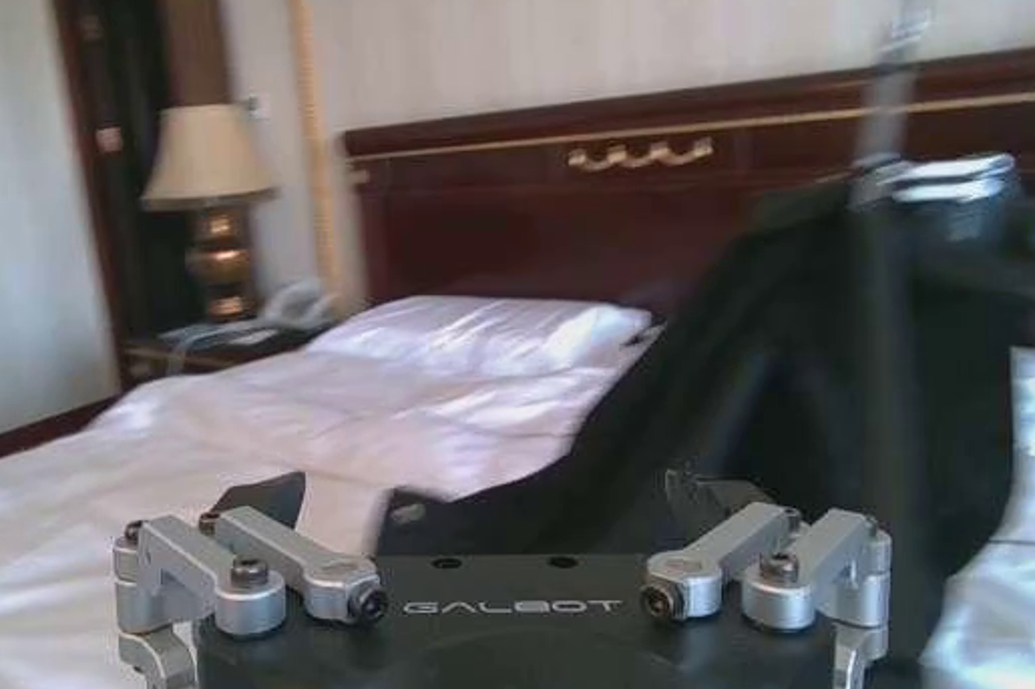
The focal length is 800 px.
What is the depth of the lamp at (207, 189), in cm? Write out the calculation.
Real size ≈ 58.6 cm
Opposite edges: (194, 276), (221, 106)
Size in pixels = √((221 − 194)² + (276 − 106)²) = 172 px
Depth = focal length × real size ÷ size in pixels = 800 × 58.6 ÷ 172 = 272.6 cm
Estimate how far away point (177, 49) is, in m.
3.001
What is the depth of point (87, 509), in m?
1.282
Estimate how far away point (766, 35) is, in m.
1.784
